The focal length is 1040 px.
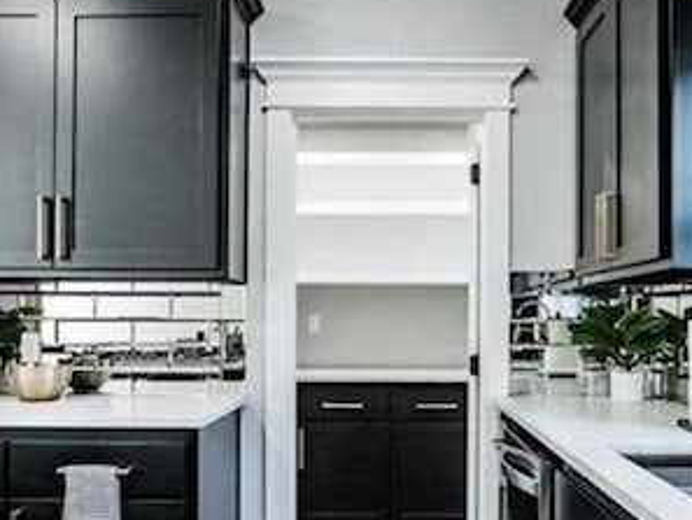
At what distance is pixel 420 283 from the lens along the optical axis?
19.3 ft

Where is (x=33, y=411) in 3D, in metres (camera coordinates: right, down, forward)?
(-0.98, 0.48, 3.27)

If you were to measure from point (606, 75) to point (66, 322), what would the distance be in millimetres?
2166

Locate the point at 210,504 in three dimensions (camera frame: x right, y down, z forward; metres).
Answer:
(-0.43, 0.77, 3.27)

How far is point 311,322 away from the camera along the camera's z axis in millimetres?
6027

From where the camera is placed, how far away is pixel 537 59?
397cm

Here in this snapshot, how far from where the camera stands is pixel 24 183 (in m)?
3.53

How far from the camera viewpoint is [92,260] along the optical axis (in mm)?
3504

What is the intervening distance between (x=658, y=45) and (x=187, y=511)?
1.87 metres

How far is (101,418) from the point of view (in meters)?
3.11

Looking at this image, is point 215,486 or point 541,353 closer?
point 215,486

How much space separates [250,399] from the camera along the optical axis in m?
3.92

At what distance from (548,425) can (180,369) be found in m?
1.69

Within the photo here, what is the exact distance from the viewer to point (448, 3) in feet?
13.0

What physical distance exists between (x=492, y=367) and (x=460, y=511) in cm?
159

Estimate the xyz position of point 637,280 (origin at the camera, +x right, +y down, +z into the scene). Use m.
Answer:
(0.95, 0.07, 3.35)

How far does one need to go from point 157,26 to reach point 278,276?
101cm

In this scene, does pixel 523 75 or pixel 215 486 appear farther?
pixel 523 75

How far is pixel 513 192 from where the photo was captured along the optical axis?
156 inches

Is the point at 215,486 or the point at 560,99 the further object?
the point at 560,99

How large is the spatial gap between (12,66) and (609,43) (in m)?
1.97
